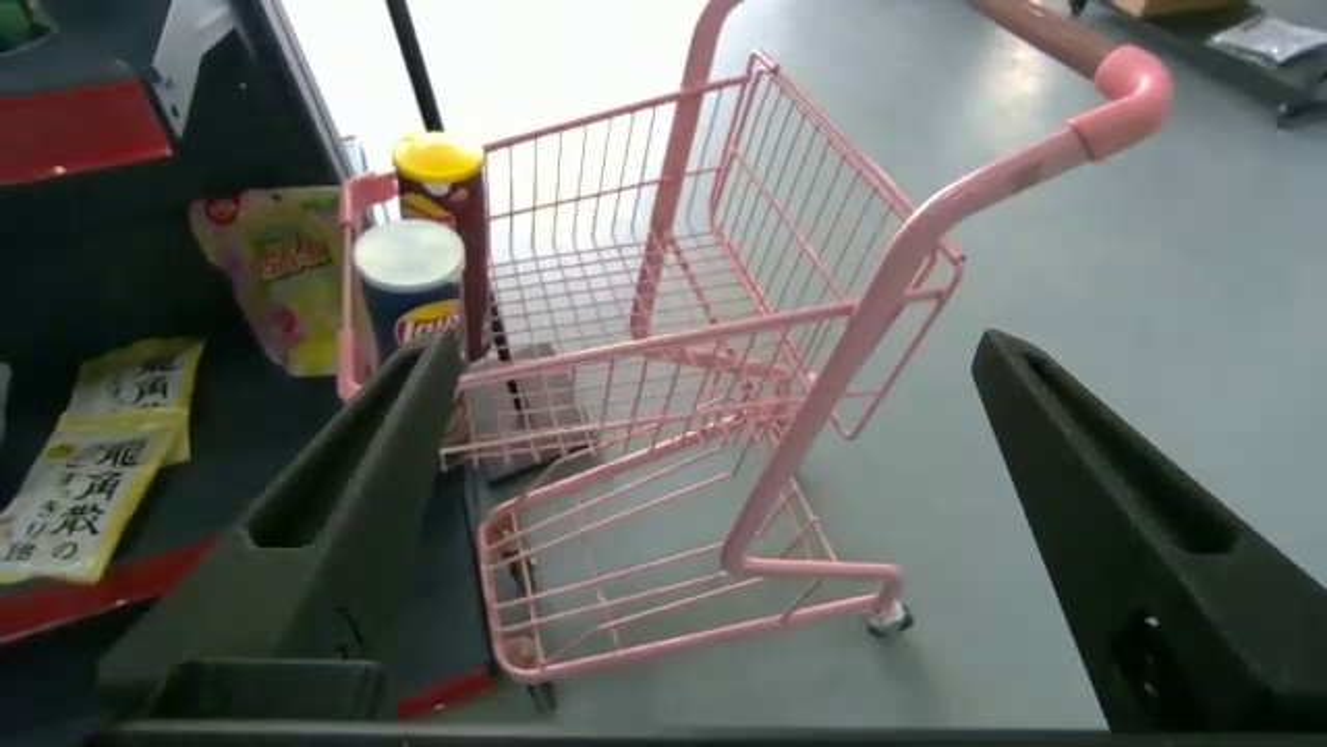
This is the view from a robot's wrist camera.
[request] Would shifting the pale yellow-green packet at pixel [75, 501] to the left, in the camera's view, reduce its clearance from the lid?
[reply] No.
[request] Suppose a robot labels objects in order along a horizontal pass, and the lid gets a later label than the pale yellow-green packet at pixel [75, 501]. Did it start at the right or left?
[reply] Left.
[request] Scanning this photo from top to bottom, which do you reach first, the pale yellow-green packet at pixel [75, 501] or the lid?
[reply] The lid.
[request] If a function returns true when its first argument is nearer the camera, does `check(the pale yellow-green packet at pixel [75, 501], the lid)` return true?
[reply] No.
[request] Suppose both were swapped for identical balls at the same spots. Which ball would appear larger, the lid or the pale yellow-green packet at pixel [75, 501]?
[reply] The lid.
